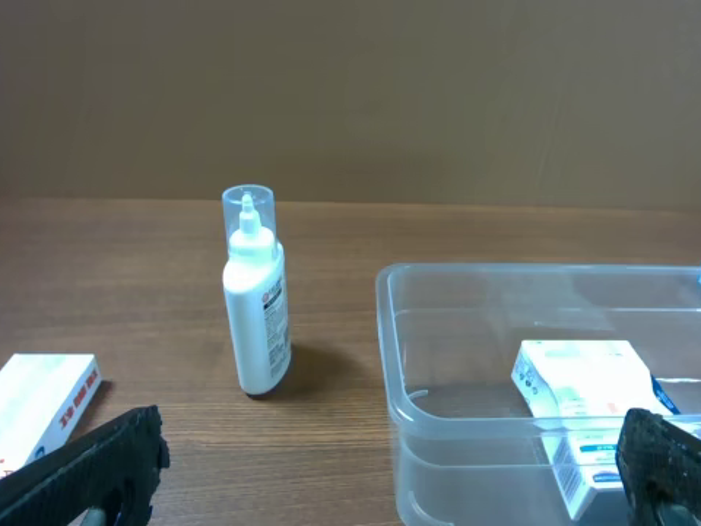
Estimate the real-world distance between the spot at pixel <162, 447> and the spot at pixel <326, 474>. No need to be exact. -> 20 centimeters
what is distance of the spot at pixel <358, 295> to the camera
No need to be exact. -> 44 centimeters
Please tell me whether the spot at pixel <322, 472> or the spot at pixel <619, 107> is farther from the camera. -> the spot at pixel <619, 107>
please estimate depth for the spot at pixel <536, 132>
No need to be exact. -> 57 centimeters
